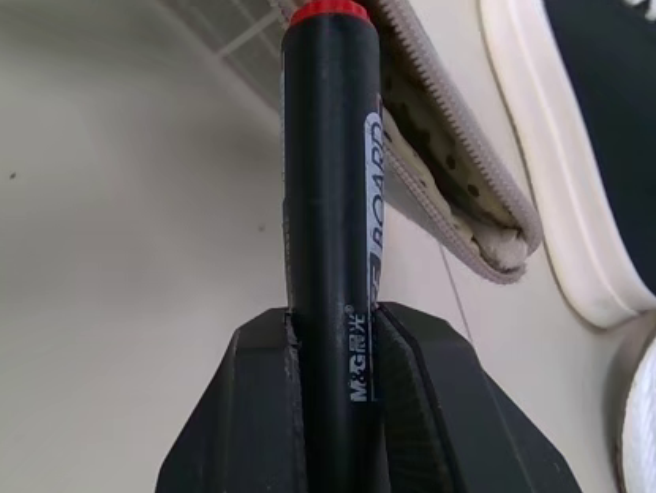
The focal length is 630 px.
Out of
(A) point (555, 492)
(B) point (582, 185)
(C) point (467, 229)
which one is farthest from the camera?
(B) point (582, 185)

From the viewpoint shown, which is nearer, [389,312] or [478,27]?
[389,312]

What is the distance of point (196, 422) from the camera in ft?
0.23

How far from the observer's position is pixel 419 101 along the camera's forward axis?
12.9cm

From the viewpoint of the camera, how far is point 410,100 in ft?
0.42

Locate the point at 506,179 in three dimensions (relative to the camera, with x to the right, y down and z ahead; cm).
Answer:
(3.8, -1.4, 13.8)

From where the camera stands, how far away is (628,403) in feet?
1.11

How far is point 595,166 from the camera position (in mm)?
349

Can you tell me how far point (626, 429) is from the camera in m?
0.34

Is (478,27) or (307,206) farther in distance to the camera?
(478,27)

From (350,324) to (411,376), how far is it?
2.0 cm

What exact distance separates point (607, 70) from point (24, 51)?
295 mm

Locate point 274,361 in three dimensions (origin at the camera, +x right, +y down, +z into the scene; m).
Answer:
(-0.007, 0.014, 0.075)

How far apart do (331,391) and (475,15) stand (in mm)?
366

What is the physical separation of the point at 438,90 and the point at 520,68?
27.1cm

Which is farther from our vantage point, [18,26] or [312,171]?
[18,26]

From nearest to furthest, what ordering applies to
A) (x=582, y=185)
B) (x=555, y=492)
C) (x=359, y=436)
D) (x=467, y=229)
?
(x=555, y=492) < (x=359, y=436) < (x=467, y=229) < (x=582, y=185)

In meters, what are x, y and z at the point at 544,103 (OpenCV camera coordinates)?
(0.120, -0.079, 0.365)

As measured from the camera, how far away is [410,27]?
0.396ft

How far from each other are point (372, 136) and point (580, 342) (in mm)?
304

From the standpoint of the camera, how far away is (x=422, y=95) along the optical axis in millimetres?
128

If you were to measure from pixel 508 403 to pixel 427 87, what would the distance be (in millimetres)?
74

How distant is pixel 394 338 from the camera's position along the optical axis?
3.24 inches
